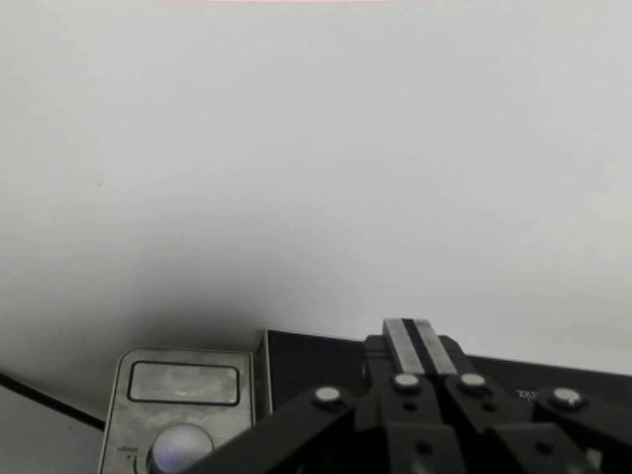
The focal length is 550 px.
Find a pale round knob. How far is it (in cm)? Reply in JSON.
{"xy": [183, 444], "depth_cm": 26.9}
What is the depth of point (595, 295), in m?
0.35
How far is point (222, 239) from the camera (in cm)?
29.3
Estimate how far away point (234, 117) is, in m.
0.25
